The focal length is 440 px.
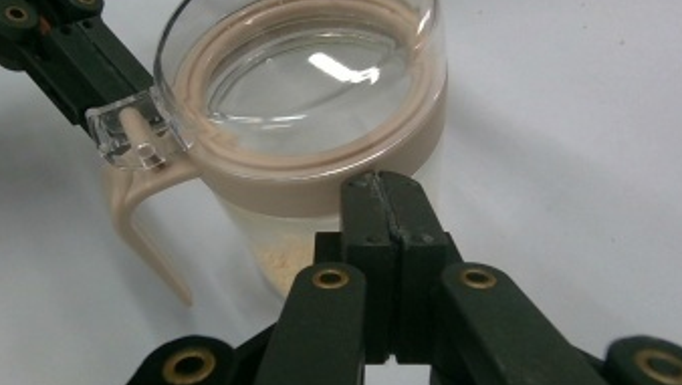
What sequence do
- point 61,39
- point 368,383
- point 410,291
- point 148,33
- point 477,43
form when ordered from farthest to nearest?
point 148,33, point 477,43, point 368,383, point 61,39, point 410,291

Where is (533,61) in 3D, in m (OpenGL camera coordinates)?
(0.109, 0.074, -0.246)

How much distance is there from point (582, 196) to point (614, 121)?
0.051 metres

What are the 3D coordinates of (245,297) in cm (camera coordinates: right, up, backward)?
(-4.1, -4.5, -18.8)

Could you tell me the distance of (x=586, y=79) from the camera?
0.232m

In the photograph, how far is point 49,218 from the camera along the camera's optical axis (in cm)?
23.1

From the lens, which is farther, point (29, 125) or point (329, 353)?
point (29, 125)

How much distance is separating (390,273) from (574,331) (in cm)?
11.9

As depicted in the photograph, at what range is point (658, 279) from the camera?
6.57 inches

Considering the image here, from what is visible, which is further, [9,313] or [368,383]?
[9,313]

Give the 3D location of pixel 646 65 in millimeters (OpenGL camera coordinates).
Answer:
(164, 68, -232)

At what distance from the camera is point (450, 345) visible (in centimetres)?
6.9

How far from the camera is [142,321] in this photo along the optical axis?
18.9 centimetres

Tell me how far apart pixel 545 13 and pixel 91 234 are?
290mm

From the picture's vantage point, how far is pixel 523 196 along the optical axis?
19.6cm

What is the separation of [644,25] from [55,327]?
0.345 m

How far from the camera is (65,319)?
0.639ft

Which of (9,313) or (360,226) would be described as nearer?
(360,226)

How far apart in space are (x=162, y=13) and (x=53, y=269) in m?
0.209

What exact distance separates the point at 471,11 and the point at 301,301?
0.269 meters

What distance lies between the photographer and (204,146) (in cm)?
11.2

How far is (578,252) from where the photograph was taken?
0.582ft

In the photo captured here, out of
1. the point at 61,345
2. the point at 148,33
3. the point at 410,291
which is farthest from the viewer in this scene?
the point at 148,33
